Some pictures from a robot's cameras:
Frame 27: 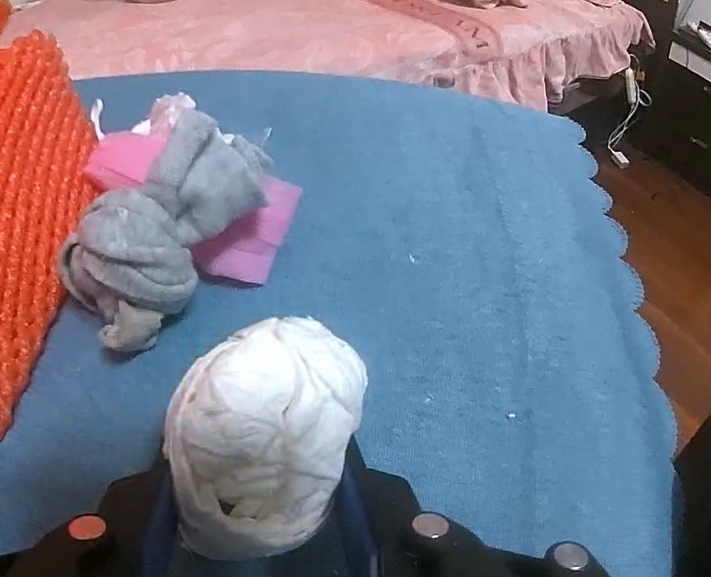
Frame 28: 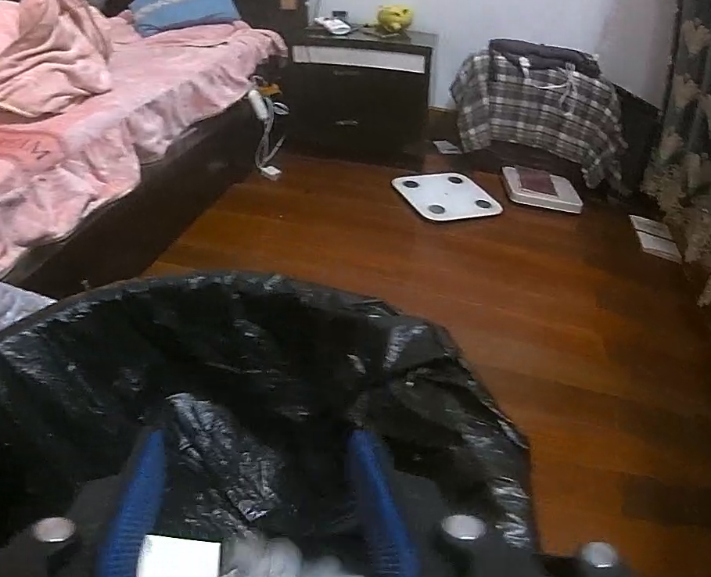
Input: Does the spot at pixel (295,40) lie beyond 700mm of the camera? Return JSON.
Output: {"answer": true}
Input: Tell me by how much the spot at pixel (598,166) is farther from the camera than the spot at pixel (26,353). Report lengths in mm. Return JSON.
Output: {"answer_mm": 1345}
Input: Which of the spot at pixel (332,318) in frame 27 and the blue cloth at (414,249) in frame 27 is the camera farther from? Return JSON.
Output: {"answer": "blue cloth at (414,249) in frame 27"}
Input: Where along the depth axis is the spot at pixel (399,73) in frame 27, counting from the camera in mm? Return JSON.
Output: {"answer_mm": 615}
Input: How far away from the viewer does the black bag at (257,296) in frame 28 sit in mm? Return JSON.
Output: {"answer_mm": 289}
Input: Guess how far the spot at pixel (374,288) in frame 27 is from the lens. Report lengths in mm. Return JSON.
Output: {"answer_mm": 180}
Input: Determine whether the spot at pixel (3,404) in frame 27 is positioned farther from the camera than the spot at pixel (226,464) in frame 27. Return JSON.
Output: {"answer": true}
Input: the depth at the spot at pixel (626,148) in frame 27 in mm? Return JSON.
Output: {"answer_mm": 1459}
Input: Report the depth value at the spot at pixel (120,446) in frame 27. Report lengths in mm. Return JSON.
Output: {"answer_mm": 126}
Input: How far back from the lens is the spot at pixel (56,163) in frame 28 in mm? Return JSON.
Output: {"answer_mm": 804}
